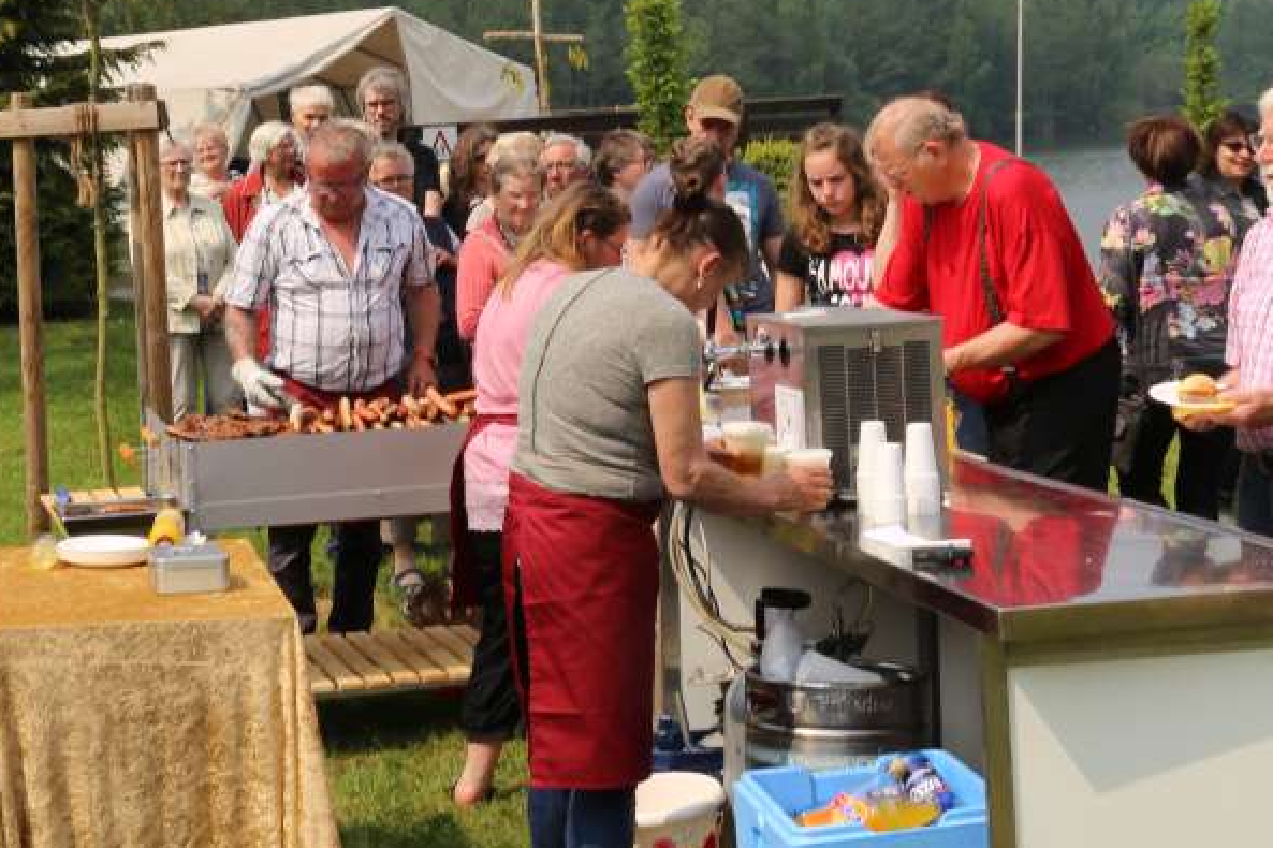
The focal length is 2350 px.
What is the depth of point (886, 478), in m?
5.016
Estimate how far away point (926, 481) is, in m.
4.953
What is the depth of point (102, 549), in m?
5.715
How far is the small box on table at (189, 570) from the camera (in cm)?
538.3
